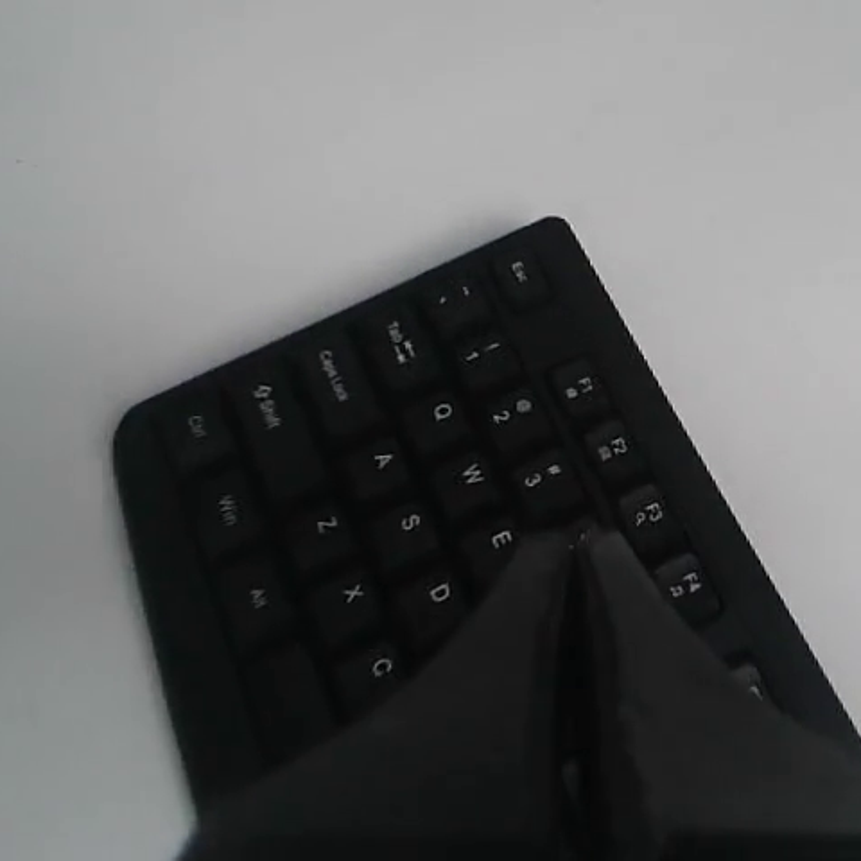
The gap between the jaw tips and the keyboard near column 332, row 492 is about 0.12 metres.
